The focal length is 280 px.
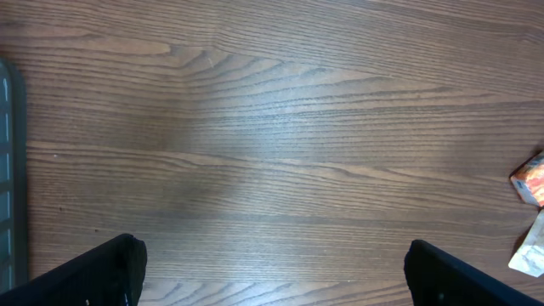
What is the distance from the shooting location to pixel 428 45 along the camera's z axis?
36.7 centimetres

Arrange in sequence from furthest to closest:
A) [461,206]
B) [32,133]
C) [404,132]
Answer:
[461,206] > [404,132] > [32,133]

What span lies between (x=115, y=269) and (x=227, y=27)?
0.30 m

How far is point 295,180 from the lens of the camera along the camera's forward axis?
35.3 cm

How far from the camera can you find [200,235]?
1.111 feet

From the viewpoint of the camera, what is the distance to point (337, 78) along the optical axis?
349 millimetres

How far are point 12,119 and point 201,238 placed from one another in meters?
0.23

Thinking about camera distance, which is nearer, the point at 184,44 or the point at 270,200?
the point at 184,44

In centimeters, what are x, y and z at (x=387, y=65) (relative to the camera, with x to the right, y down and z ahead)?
(14.8, -11.6, 35.9)

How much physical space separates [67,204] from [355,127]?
35.6 cm

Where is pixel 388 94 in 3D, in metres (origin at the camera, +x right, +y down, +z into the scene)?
(0.151, -0.079, 0.364)

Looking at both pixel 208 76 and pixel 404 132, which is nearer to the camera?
pixel 208 76

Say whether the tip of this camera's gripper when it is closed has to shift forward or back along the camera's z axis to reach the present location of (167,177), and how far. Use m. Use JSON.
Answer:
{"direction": "forward", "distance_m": 0.229}

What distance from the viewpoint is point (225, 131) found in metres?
0.33

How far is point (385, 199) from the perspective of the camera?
0.38m

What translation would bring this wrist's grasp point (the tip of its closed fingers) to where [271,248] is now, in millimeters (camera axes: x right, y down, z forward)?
(-2, 88, 261)

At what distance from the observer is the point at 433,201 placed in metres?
0.39

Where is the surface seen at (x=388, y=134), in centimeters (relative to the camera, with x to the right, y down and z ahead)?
(15.4, -2.6, 37.0)

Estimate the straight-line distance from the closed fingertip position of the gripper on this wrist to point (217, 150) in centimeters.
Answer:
24.9

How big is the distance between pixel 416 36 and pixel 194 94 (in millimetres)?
297

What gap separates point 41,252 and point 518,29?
682mm

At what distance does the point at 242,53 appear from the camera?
326mm

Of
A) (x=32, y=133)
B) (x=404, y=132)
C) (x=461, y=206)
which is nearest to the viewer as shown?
(x=32, y=133)

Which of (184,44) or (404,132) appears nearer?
(184,44)

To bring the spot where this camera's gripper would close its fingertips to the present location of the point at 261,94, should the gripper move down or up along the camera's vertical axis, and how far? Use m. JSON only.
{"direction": "up", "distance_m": 0.106}

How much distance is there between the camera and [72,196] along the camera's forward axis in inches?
12.15

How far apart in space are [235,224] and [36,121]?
24.6 cm
